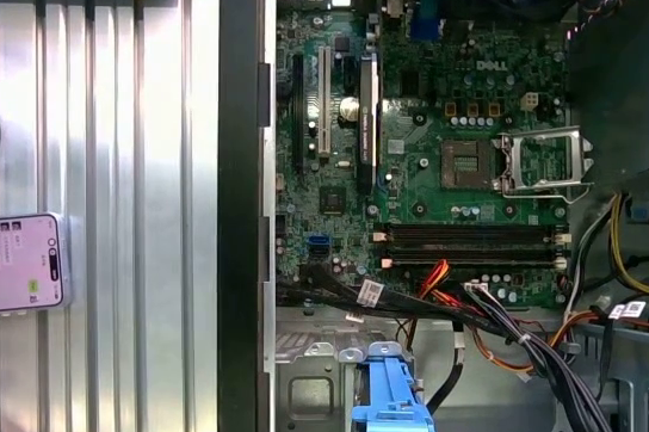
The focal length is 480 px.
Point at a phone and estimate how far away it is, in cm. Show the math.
Position in the image: (22, 263)
Endpoints: (25, 215), (25, 309)
Span in pixels = 309 - 215 = 94 px
Real span ~ 7.6 cm
Depth = focal length * real span / span in pixels = 480 * 7.6 / 94 = 38.8 cm
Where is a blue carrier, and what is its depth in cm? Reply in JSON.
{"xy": [393, 431], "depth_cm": 13.1}
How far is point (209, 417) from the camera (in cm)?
39.2
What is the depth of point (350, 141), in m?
0.385
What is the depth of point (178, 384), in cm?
39.2
